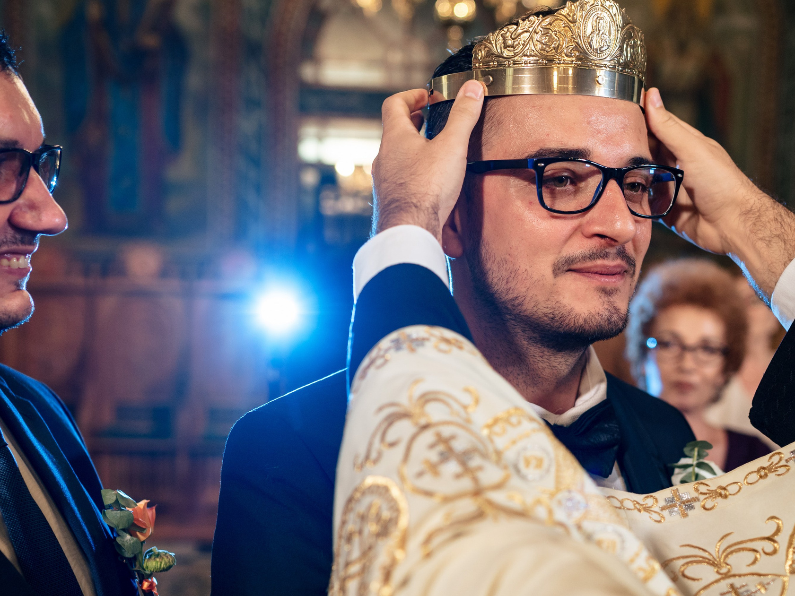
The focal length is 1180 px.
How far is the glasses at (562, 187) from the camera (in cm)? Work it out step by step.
Opposite edges: (466, 168), (680, 185)
Actual size ≈ 17.3 cm
Size in pixels = √((680 - 466)² + (185 - 168)²) = 215 px
Depth = focal length × actual size / size in pixels = 1180 × 17.3 / 215 = 94.9 cm
